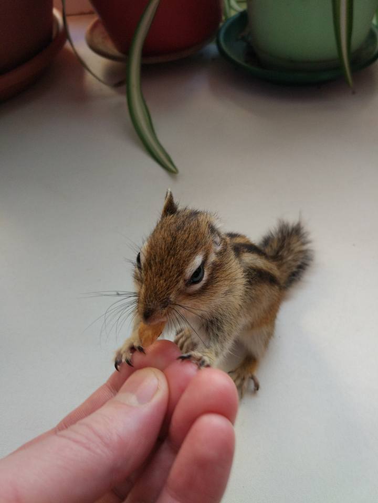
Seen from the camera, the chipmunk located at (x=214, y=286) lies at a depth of 253 mm.
